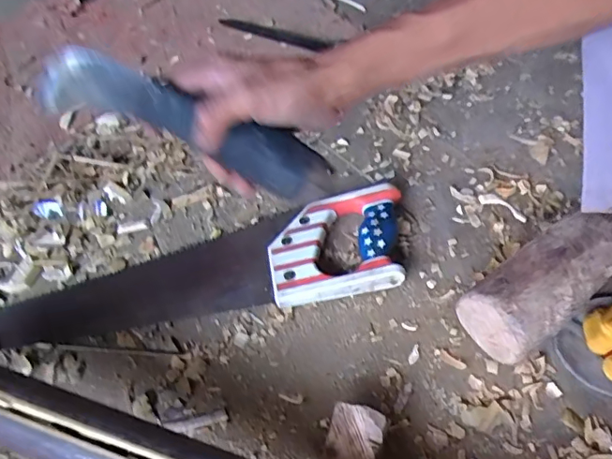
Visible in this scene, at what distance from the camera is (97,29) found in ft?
2.72

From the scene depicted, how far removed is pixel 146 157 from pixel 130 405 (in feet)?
0.99

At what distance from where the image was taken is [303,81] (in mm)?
327

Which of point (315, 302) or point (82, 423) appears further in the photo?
point (315, 302)

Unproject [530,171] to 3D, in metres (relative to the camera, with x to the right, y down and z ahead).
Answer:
(0.247, -0.063, 0.581)

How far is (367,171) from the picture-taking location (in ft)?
1.98

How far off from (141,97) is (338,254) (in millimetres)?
259

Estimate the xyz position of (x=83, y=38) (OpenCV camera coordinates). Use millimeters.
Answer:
(-350, -300, 827)

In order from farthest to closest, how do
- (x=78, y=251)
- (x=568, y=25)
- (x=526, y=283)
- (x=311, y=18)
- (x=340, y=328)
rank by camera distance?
1. (x=311, y=18)
2. (x=78, y=251)
3. (x=340, y=328)
4. (x=526, y=283)
5. (x=568, y=25)

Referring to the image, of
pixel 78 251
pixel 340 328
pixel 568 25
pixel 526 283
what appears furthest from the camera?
pixel 78 251

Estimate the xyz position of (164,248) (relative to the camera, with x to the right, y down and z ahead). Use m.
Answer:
(-0.152, 0.021, 0.565)

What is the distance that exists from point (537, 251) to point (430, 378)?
0.14m

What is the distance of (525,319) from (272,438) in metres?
0.23

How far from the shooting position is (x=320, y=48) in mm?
732

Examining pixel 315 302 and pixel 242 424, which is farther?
pixel 315 302

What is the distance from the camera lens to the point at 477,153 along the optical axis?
0.60 m

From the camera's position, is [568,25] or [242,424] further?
[242,424]

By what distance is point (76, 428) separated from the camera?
370 millimetres

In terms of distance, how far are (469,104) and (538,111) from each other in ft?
0.27

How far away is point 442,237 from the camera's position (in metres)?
0.55

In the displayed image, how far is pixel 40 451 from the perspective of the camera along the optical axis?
0.37 meters

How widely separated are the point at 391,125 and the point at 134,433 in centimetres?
43.9

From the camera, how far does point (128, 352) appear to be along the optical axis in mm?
494
